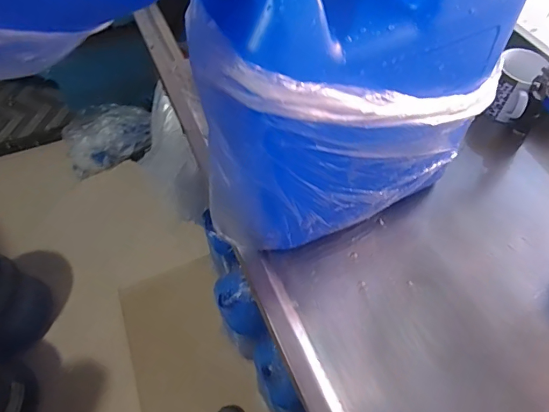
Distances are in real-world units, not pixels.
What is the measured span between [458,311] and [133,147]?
1549mm

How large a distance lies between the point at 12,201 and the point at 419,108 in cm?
186.1

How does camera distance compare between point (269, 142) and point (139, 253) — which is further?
point (139, 253)

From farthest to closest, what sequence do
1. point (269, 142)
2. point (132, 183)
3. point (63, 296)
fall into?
point (132, 183) > point (63, 296) > point (269, 142)

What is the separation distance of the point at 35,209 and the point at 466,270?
1759 mm

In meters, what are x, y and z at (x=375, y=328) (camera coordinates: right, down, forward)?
(0.137, 0.161, 0.582)

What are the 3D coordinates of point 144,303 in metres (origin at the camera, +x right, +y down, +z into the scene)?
(-0.476, 0.346, 1.621)

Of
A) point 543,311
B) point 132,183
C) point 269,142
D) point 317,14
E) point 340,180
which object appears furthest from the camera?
point 132,183

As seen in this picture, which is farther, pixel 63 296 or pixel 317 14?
pixel 63 296

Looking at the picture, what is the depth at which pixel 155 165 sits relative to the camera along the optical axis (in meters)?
1.213

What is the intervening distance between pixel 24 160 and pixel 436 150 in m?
1.848

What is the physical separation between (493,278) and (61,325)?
147.9cm

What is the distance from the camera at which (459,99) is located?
1.444 feet

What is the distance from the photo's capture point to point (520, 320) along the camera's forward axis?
1.857 ft

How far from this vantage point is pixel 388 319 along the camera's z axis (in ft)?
1.922

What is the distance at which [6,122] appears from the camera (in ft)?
6.579

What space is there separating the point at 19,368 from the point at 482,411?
1.398 metres

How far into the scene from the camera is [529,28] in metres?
0.780

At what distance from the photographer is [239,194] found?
534 millimetres

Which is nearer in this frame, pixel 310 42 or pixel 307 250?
pixel 310 42

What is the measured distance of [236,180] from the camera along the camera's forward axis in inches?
19.92

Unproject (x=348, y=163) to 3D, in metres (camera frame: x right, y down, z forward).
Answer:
(0.083, -0.049, 0.460)

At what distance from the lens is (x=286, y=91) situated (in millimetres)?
335
